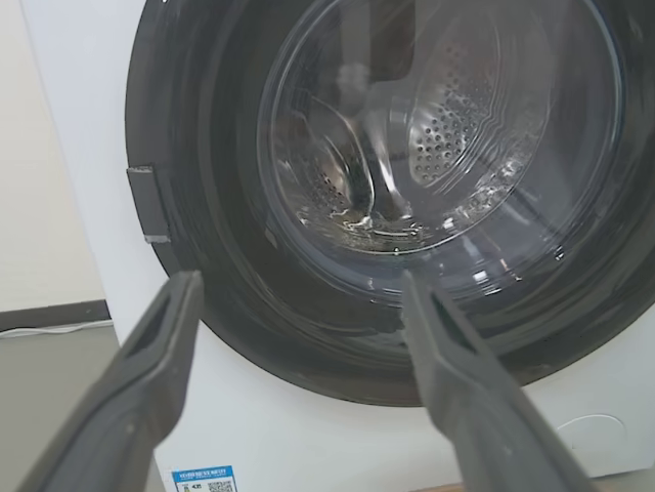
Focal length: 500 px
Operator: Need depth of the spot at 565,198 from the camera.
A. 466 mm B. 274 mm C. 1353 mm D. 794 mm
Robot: A
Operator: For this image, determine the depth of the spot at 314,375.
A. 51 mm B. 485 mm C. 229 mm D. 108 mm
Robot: B
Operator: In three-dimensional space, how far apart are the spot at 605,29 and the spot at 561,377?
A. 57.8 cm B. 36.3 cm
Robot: B
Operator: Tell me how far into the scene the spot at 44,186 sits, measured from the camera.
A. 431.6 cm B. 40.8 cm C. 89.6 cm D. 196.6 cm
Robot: C
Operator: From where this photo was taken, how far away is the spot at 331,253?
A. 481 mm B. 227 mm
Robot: A
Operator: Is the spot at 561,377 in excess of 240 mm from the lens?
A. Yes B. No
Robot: A
